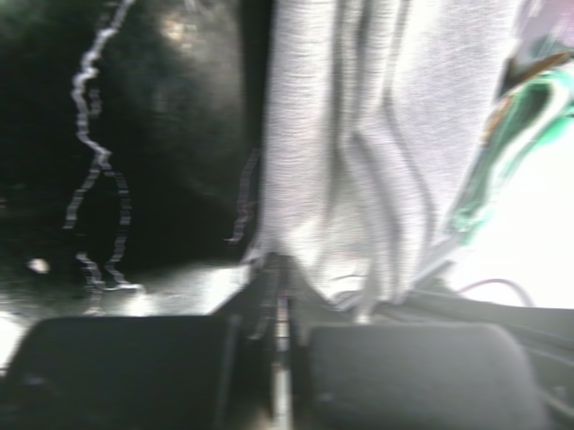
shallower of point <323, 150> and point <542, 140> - point <323, 150>
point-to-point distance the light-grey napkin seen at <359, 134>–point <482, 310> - 7 cm
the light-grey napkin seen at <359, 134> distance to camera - 12 cm
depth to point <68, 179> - 8 cm
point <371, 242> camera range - 12 cm
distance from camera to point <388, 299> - 12 cm
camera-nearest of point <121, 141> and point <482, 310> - point <121, 141>
